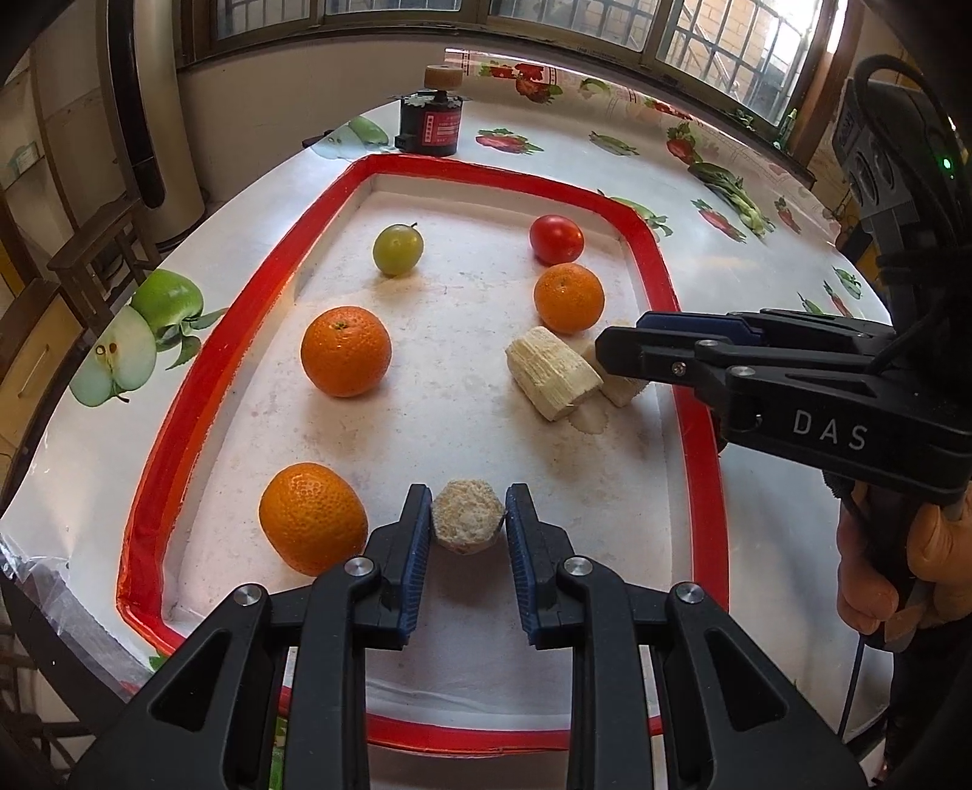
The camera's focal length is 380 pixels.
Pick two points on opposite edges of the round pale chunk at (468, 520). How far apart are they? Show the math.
Real size ≈ 2.4 cm
Opposite edges: (468, 479), (468, 554)
Size in pixels = 554 - 479 = 75 px
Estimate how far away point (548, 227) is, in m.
0.197
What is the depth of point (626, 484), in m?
0.146
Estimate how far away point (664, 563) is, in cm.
12.9
